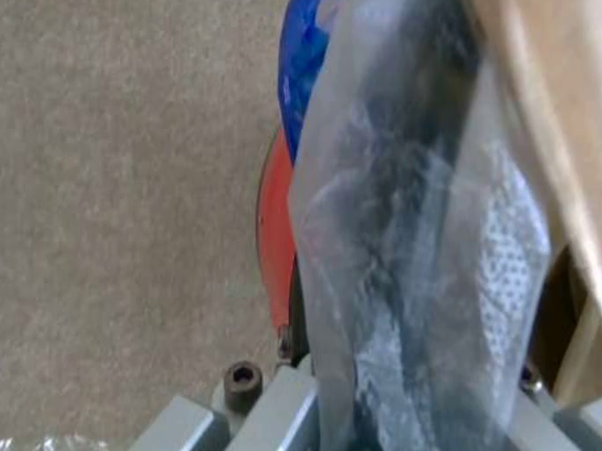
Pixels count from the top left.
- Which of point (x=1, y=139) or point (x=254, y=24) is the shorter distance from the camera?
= point (x=1, y=139)
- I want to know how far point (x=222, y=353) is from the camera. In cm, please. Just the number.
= 42.1
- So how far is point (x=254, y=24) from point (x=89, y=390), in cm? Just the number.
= 32.5
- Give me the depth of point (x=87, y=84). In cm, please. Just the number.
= 40.7
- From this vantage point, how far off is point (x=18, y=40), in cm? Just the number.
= 39.0
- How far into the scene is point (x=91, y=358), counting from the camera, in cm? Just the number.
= 37.7
